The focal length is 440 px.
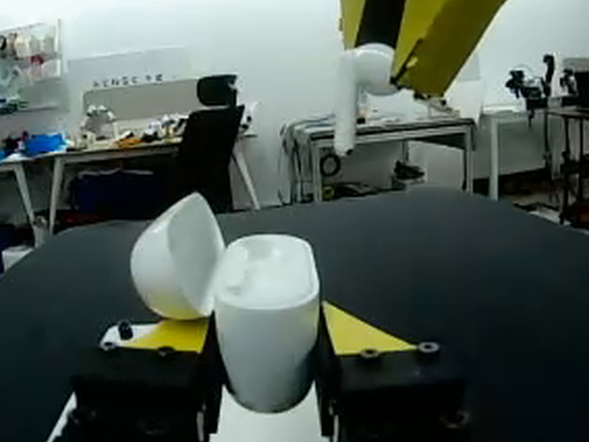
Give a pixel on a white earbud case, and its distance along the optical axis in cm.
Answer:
(270, 335), 9.5 cm

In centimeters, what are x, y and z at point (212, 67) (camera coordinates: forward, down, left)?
(288.3, -106.2, 57.3)

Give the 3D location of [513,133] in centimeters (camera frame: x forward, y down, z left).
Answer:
(334.3, -67.1, -186.8)

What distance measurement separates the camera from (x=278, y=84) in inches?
116.55

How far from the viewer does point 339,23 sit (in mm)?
2912

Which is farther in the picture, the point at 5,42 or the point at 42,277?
the point at 5,42

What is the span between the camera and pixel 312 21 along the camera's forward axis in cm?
289.1

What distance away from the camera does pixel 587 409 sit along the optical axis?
19.4 cm

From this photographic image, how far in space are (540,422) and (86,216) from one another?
269.9 centimetres

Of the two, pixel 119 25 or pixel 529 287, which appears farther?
pixel 119 25

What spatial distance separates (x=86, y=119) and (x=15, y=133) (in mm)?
630

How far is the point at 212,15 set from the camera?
9.198 ft

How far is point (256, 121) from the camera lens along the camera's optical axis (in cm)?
299.8

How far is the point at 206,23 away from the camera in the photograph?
2.811 m

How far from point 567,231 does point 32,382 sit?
55.8cm

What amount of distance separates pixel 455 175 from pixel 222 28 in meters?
2.031

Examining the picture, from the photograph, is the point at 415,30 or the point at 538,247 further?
the point at 538,247

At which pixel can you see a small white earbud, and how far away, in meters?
(359, 73), 0.115 meters

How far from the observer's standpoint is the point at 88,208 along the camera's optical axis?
97.48 inches
